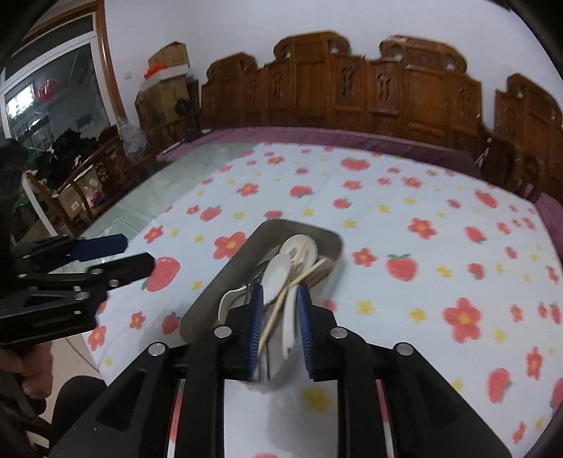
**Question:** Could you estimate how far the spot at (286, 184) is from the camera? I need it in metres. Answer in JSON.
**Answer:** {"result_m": 0.493}

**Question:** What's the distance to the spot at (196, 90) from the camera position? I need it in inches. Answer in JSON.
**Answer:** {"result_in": 62.4}

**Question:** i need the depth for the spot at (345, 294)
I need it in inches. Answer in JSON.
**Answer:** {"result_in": 10.5}

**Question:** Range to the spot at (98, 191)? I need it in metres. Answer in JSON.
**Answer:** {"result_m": 1.056}

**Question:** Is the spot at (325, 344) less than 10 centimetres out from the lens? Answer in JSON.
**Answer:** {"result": true}

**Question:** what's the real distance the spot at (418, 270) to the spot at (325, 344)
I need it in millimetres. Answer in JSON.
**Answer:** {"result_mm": 267}

